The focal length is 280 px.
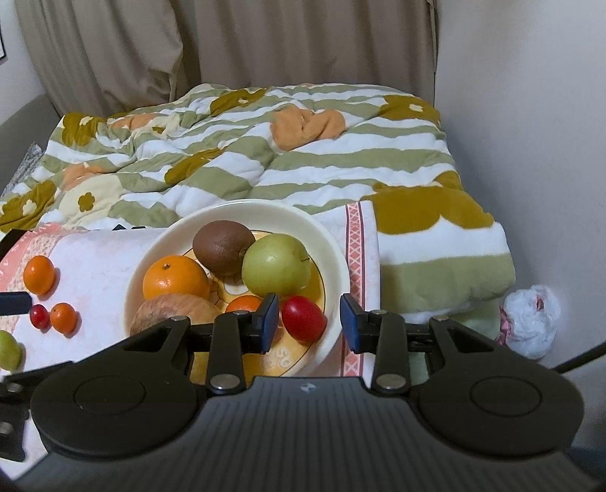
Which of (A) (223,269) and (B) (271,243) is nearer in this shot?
(B) (271,243)

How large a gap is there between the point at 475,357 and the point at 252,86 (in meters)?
1.42

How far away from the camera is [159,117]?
3.177 ft

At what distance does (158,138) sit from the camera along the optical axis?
82.1 cm

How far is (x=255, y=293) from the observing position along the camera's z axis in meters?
0.21

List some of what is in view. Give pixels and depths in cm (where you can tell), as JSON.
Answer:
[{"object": "striped quilt", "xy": [265, 151], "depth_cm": 70.8}, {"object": "cream plate", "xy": [333, 242], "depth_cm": 23.2}, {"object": "small orange", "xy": [244, 304]}, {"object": "mandarin", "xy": [39, 274]}, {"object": "red cherry tomato", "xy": [303, 319], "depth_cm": 18.9}, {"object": "smaller orange fruit", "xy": [63, 317]}]

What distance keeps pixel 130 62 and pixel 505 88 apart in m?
1.50

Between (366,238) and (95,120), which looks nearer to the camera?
(366,238)

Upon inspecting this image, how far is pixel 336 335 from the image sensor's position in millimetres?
178

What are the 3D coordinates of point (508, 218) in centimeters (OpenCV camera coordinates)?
(53.5, -3.8, 60.8)

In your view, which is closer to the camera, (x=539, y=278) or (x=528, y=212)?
(x=539, y=278)

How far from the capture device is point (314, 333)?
190 mm

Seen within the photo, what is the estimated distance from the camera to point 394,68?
3.635 ft

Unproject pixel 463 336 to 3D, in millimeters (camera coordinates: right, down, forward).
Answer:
(50, 33, 76)

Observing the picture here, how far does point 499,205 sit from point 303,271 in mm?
704

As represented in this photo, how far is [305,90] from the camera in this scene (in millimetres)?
1021

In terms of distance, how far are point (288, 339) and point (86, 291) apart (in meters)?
0.26

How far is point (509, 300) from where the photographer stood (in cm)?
47.1
